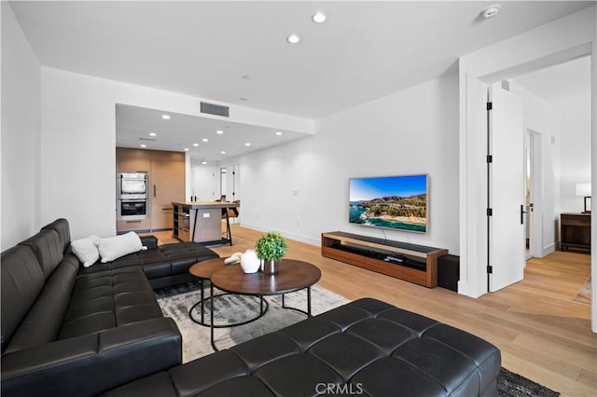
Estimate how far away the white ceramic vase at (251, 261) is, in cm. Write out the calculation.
Endpoints: (250, 249), (250, 273)
Real size ≈ 21.7 cm
Size in the image = 273 - 249 = 24 px
Focal length ≈ 280 px
Depth = focal length · real size / size in the image = 280 · 21.7 / 24 = 253.2 cm
